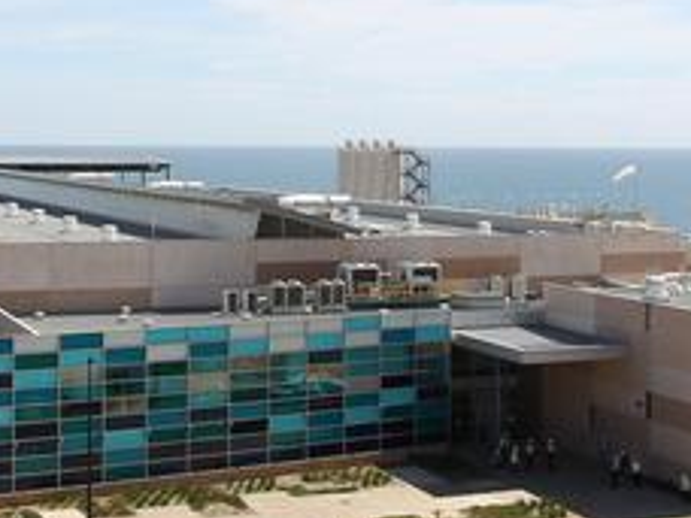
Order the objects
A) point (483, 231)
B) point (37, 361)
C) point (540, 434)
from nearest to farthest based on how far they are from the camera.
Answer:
point (37, 361) < point (540, 434) < point (483, 231)

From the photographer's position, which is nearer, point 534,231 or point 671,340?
point 671,340

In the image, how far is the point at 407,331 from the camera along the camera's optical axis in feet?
167

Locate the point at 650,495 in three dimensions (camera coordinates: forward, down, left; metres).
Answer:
(45.75, 6.92, -8.83)

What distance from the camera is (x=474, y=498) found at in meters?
45.1

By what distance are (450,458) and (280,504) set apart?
7.90m

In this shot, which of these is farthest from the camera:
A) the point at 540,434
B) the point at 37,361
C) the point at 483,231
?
the point at 483,231

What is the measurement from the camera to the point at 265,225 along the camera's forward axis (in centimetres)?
5860

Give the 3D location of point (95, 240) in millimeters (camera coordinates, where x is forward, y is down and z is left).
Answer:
(56702, -683, 9444)

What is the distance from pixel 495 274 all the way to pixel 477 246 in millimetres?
1326

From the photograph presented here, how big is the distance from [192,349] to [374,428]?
7.06 meters

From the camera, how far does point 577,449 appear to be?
50.8 metres

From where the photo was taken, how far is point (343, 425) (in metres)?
49.6

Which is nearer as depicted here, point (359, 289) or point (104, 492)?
point (104, 492)

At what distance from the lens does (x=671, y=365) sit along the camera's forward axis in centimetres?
4694

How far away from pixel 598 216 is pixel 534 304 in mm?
23457

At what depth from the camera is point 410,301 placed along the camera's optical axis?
55592 mm

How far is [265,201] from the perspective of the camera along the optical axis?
6372cm

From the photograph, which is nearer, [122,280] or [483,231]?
[122,280]

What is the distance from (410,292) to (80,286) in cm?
1206

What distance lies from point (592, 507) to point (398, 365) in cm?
897

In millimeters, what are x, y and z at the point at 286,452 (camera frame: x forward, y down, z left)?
(48555, 6194, 1909)

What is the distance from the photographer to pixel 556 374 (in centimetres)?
5164
